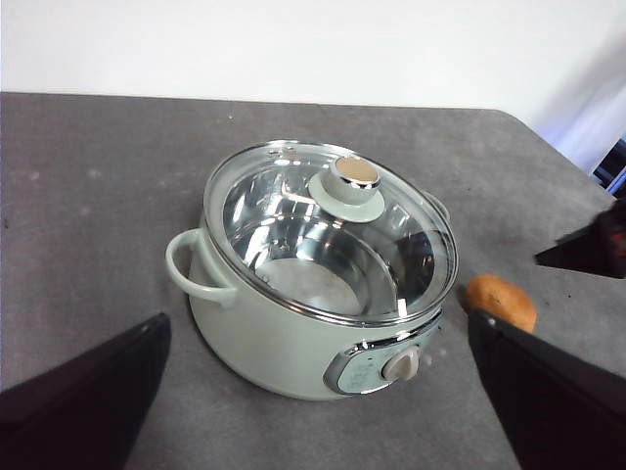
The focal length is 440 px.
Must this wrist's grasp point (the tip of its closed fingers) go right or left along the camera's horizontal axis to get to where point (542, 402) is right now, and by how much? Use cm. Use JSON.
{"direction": "right", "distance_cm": 4.8}

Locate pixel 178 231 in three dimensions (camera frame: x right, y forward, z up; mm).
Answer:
(-170, 534, 5)

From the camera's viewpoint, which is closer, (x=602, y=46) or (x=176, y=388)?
(x=176, y=388)

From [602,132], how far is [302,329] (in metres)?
1.558

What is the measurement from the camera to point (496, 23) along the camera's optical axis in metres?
0.950

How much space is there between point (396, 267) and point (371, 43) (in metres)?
0.543

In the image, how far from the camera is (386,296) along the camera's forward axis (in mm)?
489

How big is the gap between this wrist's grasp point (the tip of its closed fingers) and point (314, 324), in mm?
196

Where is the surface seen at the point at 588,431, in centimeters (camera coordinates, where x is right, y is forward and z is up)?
(5.0, 8.3, -3.7)

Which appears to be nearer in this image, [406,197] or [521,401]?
[521,401]

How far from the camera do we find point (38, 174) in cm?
54.0

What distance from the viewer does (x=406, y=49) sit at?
902 millimetres

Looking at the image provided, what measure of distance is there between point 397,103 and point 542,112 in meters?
0.525

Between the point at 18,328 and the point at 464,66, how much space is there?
96.3cm

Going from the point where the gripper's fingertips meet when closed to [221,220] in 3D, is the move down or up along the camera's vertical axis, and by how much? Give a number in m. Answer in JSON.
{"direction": "up", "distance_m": 0.039}

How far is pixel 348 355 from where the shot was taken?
0.341 m

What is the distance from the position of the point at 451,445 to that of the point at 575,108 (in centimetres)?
122.8

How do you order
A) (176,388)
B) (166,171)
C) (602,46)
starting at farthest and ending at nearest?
(602,46) > (166,171) > (176,388)

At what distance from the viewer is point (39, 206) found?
0.505 metres

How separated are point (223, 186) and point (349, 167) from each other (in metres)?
0.118

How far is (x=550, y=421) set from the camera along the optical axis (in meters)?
0.094

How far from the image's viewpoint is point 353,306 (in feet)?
1.666

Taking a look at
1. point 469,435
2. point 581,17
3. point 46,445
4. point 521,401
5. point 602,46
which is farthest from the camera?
point 602,46

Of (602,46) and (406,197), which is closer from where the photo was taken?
(406,197)

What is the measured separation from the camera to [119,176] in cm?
57.6

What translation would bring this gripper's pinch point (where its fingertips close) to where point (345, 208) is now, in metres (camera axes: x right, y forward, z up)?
(0.021, 0.235, 0.050)

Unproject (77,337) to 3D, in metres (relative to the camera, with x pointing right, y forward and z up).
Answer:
(-0.220, 0.406, -0.093)
